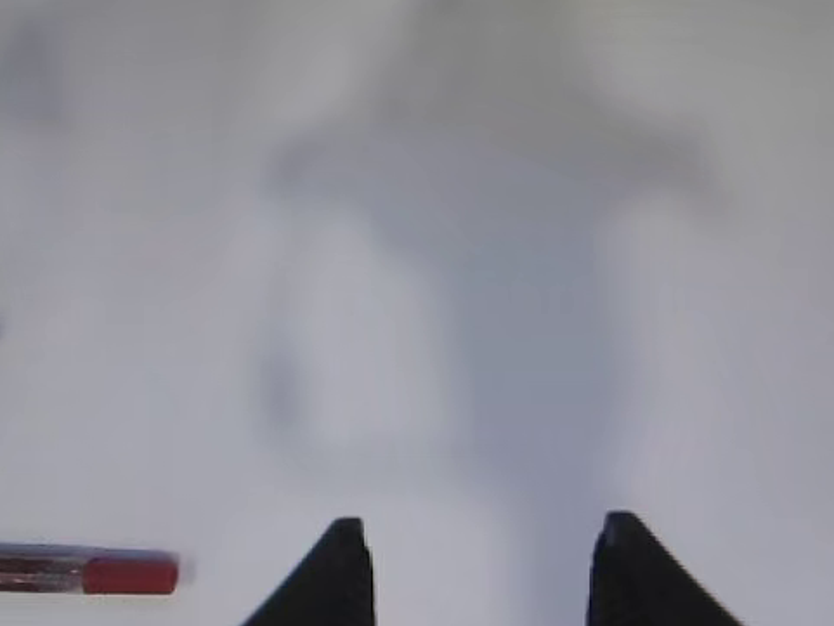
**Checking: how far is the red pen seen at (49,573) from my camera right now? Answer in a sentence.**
The red pen seen at (49,573) is at a depth of 332 mm.

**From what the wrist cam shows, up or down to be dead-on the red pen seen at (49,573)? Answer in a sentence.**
Judging by the wrist camera, the tool tip reaches alignment with the red pen seen at (49,573) by moving down.

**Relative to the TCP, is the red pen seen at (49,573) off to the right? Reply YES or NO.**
NO

